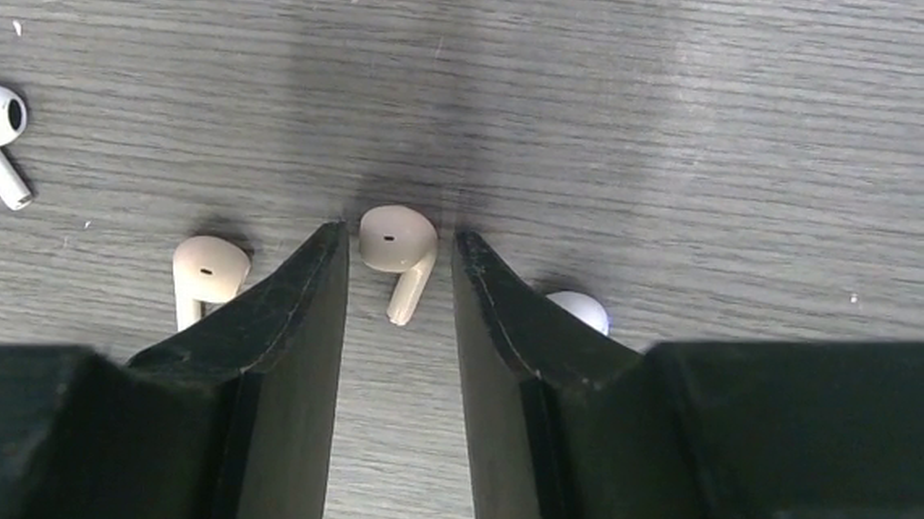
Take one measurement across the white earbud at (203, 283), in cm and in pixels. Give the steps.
Actual size ≈ 1.6 cm
Edge pixels: (175, 283), (241, 283)
Apparent size = 241 - 175 = 66 px
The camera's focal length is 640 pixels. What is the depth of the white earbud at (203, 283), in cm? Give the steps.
Depth = focal length · actual size / apparent size = 640 · 1.6 / 66 = 15.5 cm
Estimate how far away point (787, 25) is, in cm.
12.7
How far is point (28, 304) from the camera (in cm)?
16.8
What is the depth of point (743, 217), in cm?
14.1
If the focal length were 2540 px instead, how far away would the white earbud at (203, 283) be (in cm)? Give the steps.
Depth = focal length · actual size / apparent size = 2540 · 1.6 / 66 = 61.6 cm
